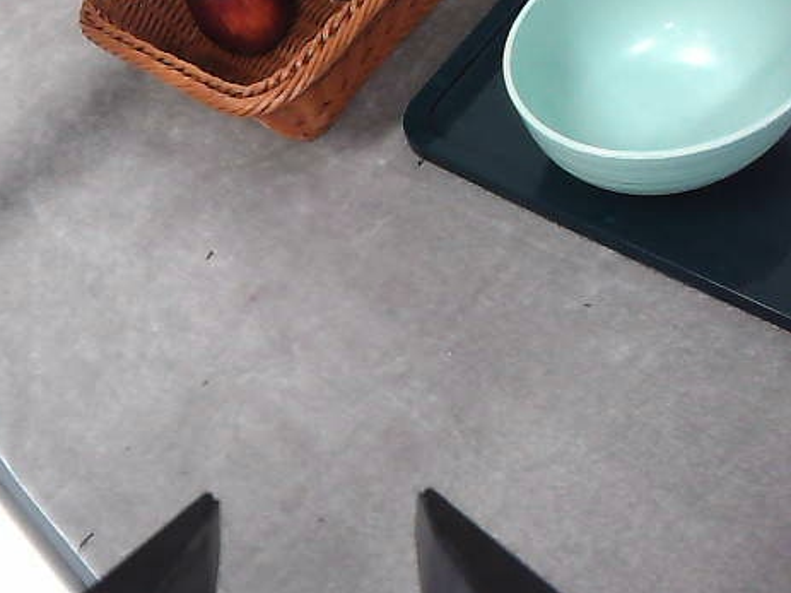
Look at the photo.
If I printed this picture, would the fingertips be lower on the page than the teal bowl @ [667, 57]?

Yes.

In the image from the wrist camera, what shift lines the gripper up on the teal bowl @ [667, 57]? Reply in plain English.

Needs 0.161 m right and 0.062 m up to point at the teal bowl.

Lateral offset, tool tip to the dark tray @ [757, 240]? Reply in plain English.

Close to 0.176 m right.

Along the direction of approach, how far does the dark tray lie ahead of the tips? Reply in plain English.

Approx. 0.196 m.

